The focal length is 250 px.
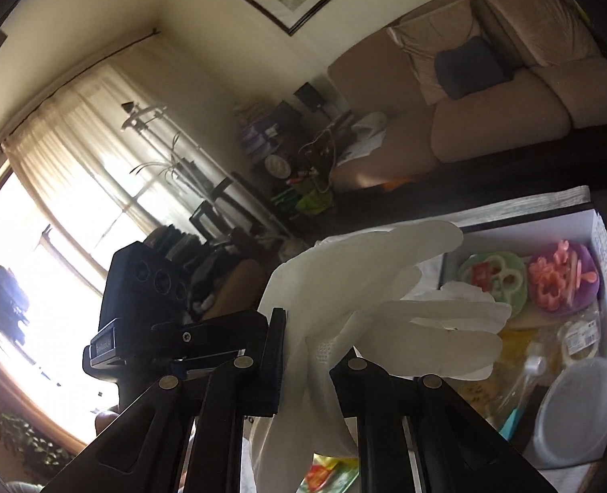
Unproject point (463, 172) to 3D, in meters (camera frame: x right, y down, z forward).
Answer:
(0.682, -0.314, 0.861)

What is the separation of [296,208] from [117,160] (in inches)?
57.77

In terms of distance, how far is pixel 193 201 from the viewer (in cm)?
165.1

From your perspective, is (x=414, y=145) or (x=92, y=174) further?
(x=92, y=174)

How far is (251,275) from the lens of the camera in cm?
123.0

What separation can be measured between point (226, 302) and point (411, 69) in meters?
1.582

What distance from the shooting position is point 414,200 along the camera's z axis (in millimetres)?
1154

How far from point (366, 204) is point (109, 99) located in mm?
2236

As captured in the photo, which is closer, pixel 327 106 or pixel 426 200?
pixel 426 200

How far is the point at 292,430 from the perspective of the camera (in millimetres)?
75

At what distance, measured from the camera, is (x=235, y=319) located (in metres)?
0.123

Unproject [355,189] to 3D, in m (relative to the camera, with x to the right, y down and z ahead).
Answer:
(0.274, -0.301, 1.260)

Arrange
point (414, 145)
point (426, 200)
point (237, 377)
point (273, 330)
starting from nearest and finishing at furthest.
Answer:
1. point (237, 377)
2. point (273, 330)
3. point (414, 145)
4. point (426, 200)

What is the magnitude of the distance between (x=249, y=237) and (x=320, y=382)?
1.213 metres

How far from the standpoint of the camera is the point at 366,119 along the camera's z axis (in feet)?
4.193

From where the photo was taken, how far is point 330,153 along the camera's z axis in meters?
1.376

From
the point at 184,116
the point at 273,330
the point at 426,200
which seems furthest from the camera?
the point at 184,116

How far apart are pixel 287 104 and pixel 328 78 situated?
1.311 feet

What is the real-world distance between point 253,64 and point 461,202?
76.03 inches

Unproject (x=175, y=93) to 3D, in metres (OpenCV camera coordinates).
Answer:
(-1.109, -1.345, 1.651)

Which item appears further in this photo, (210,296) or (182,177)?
(182,177)

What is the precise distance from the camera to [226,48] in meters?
1.624

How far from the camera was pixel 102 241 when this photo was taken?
4.541 ft
